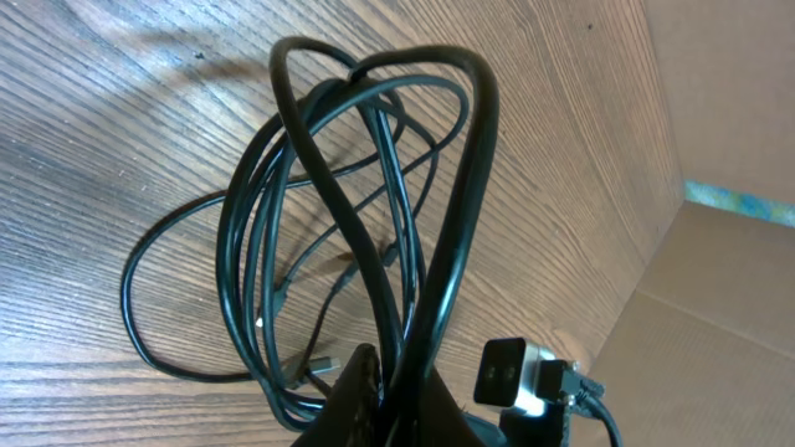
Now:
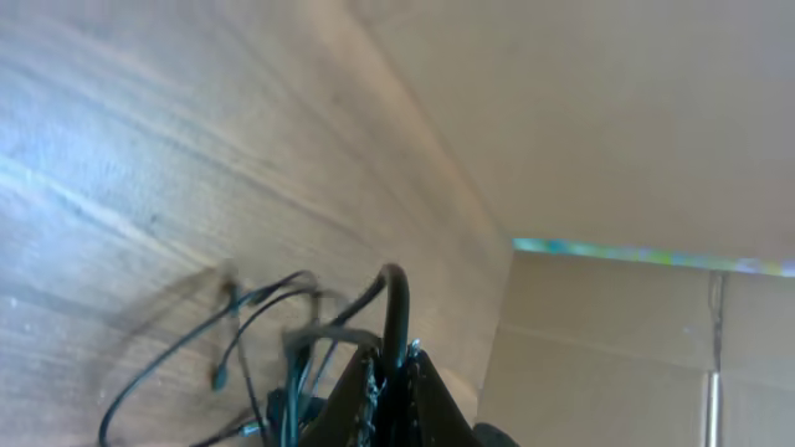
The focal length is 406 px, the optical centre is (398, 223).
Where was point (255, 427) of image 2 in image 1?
[324, 368]
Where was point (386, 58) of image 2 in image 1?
out of view
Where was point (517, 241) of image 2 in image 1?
[693, 188]
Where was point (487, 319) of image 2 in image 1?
[626, 279]
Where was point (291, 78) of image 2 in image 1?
out of view
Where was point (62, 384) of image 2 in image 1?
[62, 277]
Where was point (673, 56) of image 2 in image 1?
out of view
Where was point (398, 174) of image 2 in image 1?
[573, 59]
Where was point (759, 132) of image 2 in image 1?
out of view
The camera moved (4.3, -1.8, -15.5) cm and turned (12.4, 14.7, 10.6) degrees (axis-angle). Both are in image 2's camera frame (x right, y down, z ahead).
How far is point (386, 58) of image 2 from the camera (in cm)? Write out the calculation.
Same point in image 1: out of view, so can't triangulate
Estimated depth ≈ 59.7 cm
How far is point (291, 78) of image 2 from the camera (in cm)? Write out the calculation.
Same point in image 1: out of view, so can't triangulate
Estimated depth ≈ 45.7 cm
